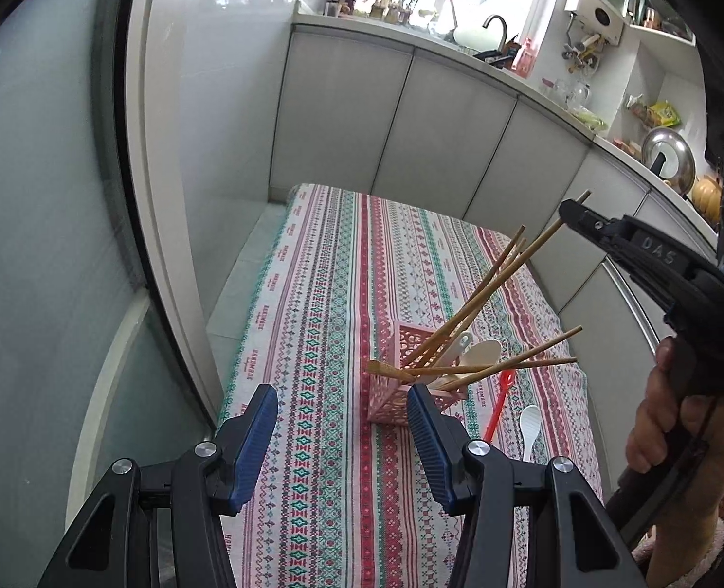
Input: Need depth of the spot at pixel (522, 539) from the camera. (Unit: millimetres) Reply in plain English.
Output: The z-distance from the camera to the spot at pixel (522, 539) is 244 millimetres.
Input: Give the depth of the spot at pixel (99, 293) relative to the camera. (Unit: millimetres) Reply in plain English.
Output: Looking through the camera, the spot at pixel (99, 293) is about 149 millimetres away.
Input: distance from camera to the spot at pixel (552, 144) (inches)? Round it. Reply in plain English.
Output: The camera sees the spot at pixel (552, 144) at a depth of 36 inches.
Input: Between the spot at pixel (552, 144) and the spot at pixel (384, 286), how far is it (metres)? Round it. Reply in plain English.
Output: The actual distance between the spot at pixel (384, 286) and the spot at pixel (552, 144) is close to 1.03 metres.
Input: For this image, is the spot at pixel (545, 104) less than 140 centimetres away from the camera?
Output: yes
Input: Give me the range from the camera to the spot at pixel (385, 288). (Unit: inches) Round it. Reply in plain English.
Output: In camera coordinates, the spot at pixel (385, 288) has a depth of 19 inches.
